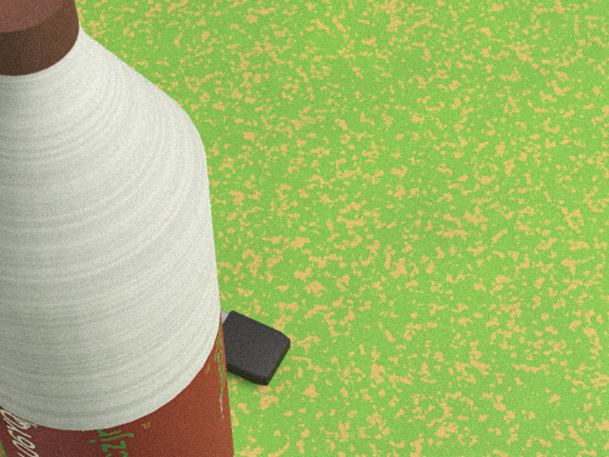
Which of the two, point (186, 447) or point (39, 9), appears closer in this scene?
point (39, 9)

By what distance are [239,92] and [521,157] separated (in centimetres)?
15.3

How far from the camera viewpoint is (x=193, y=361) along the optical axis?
43.4 centimetres

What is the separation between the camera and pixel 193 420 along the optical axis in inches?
18.18

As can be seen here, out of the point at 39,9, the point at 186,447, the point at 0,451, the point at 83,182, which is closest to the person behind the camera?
the point at 39,9

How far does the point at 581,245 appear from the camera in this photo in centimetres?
65.8

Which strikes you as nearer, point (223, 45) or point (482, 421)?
point (482, 421)

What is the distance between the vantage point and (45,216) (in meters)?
0.354

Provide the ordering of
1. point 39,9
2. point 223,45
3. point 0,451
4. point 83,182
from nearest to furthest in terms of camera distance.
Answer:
1. point 39,9
2. point 83,182
3. point 0,451
4. point 223,45

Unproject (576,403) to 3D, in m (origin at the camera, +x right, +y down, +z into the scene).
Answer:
(0.124, 0.080, 0.609)

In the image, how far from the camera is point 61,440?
1.436 ft

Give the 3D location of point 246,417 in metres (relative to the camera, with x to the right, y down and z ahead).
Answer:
(-0.026, 0.085, 0.605)

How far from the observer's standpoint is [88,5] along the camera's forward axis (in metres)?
0.747

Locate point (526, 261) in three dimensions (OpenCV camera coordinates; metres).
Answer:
(0.108, 0.016, 0.652)

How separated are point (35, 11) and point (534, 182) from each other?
0.402 metres

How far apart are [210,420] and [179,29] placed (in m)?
0.315

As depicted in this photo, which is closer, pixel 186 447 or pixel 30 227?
pixel 30 227

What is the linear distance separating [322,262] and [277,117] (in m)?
0.093

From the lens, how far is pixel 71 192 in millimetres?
353

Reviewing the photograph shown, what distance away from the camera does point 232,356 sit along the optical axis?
611 millimetres

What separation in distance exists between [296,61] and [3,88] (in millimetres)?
400

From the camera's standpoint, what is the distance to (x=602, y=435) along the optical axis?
1.969 ft
